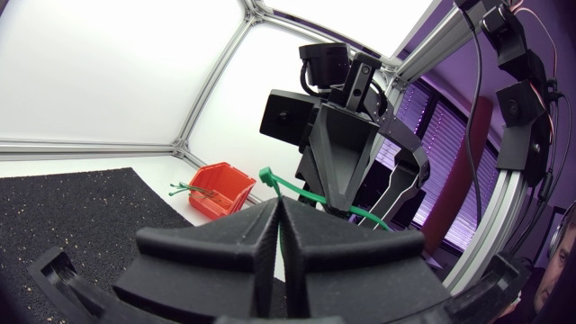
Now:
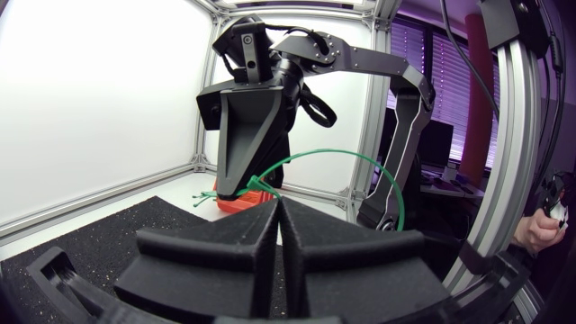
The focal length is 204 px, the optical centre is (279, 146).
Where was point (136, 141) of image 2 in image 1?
[129, 106]
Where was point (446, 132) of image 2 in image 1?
[418, 197]
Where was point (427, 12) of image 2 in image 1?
[443, 82]
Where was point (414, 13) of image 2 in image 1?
[430, 80]
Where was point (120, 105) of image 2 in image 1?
[128, 64]
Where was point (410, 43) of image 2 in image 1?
[413, 103]
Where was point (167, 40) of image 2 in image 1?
[197, 19]
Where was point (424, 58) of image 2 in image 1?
[421, 121]
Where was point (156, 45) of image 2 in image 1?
[185, 19]
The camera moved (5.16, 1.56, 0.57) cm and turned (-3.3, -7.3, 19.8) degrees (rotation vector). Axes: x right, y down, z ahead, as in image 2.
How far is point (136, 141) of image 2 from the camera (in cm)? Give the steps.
In image 1: (129, 106)
Lens distortion: too large to triangulate
Estimated depth ≈ 59.0 cm
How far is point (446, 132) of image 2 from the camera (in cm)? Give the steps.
In image 1: (418, 197)
Lens distortion: too large to triangulate
Estimated depth ≈ 141.1 cm
